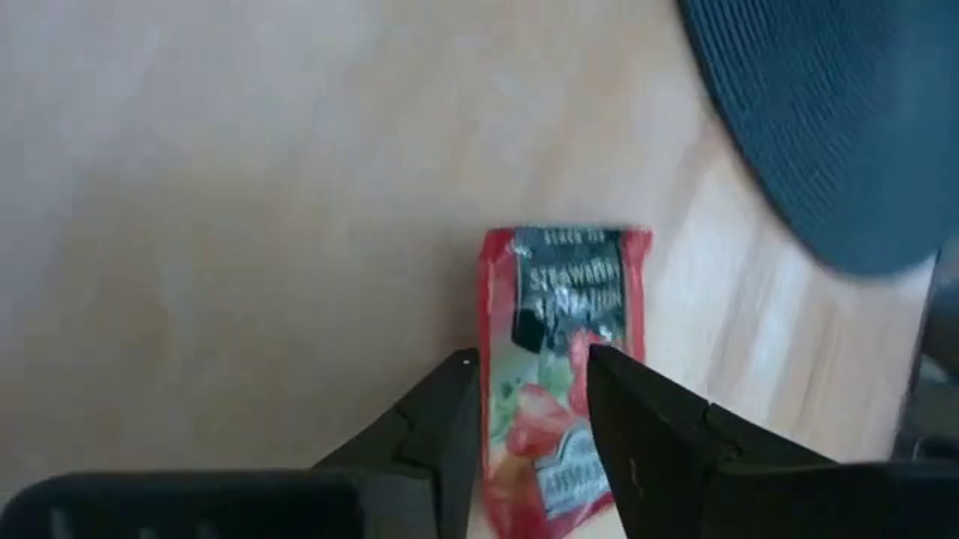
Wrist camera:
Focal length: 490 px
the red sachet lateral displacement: right 0.7cm
